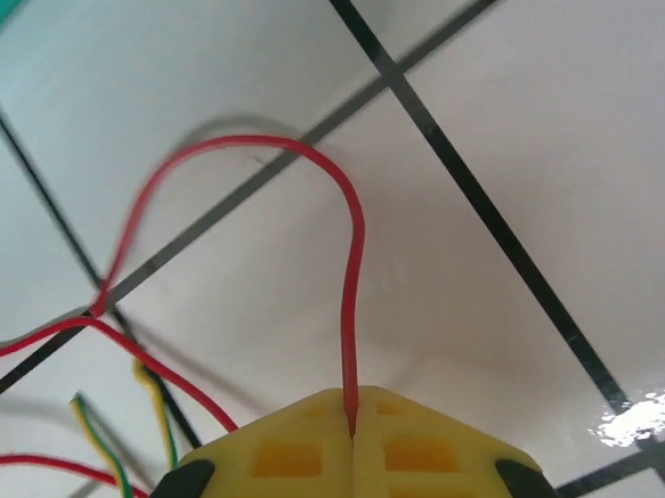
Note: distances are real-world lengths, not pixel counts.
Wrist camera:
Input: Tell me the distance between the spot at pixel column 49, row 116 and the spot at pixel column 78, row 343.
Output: approx 0.067 meters
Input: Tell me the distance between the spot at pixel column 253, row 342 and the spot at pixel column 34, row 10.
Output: approx 0.113 meters
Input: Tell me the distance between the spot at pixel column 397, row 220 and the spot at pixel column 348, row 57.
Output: approx 0.040 meters
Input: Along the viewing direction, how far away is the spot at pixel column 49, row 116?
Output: Roughly 0.131 meters from the viewpoint.
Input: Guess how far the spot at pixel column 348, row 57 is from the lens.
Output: Maybe 0.105 meters.
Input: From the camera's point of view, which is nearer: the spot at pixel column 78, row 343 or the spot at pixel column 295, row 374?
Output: The spot at pixel column 295, row 374 is nearer the lens.
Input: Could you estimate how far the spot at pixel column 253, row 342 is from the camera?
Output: Roughly 0.119 meters from the viewpoint.
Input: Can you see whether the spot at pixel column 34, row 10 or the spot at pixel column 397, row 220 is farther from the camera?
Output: The spot at pixel column 34, row 10 is the farther one.
